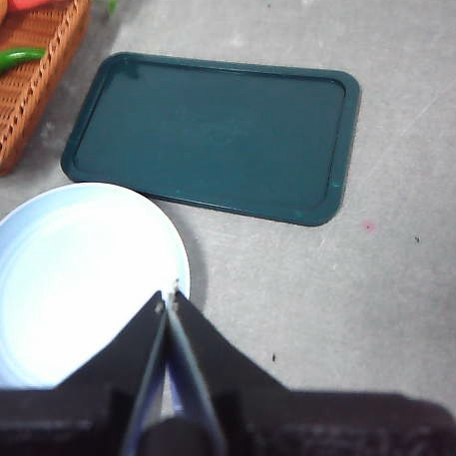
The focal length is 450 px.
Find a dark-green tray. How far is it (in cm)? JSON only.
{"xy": [215, 138], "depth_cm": 43.0}
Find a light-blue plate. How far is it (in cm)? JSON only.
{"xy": [45, 307], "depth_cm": 39.4}
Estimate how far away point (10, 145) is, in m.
0.40
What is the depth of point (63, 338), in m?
0.38
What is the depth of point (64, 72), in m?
0.50
